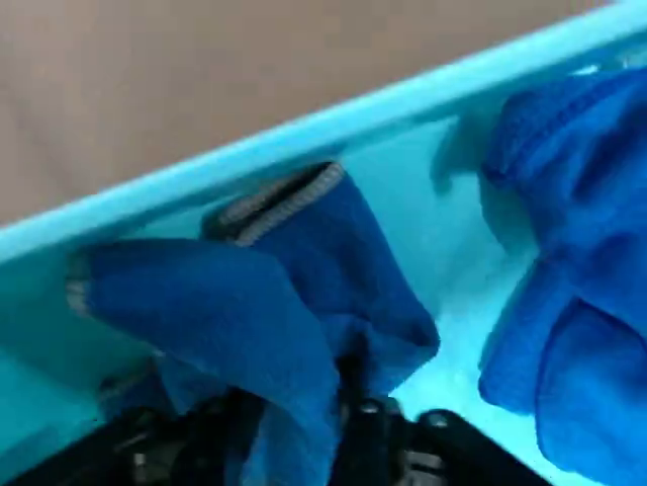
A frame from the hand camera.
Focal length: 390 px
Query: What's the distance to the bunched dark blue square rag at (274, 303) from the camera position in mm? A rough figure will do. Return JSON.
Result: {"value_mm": 116}
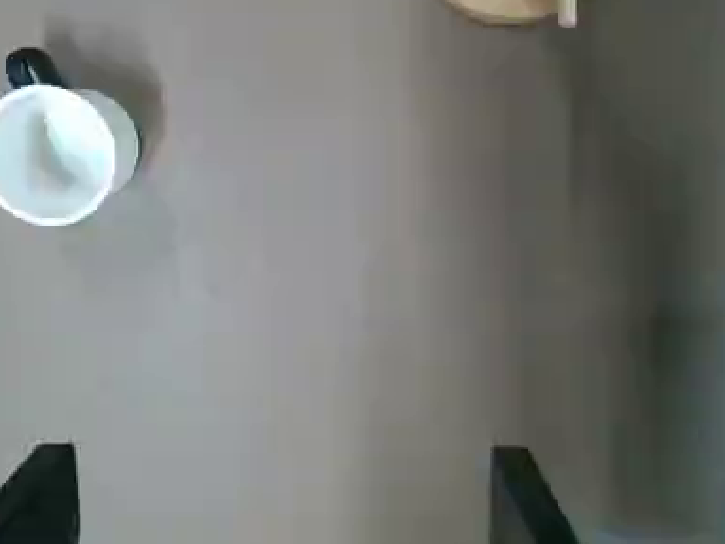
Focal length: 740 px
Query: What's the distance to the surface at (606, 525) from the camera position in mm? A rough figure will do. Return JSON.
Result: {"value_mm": 675}
